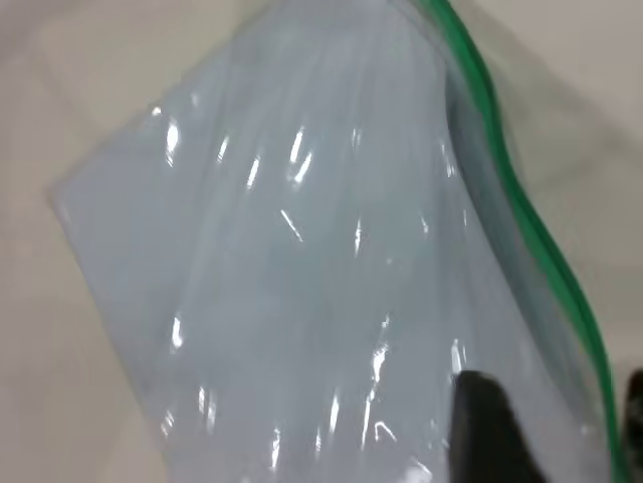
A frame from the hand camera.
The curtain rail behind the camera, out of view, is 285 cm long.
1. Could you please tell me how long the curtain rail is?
It's 285 cm long.
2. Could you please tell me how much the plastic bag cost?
Sorry, the photo can't show its price.
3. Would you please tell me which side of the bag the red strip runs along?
The strip is actually green, not red, and it runs along the right side of the bag.
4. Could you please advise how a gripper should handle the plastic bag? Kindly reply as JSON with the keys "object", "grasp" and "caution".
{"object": "plastic bag", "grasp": "pinch it gently along the stiffer edge strip", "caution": "lift slowly, as the thin plastic can slip, fold or tear"}
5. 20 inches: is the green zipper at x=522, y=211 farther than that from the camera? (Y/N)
N
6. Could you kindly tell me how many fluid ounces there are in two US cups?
Two US cups make 16 US fluid ounces.
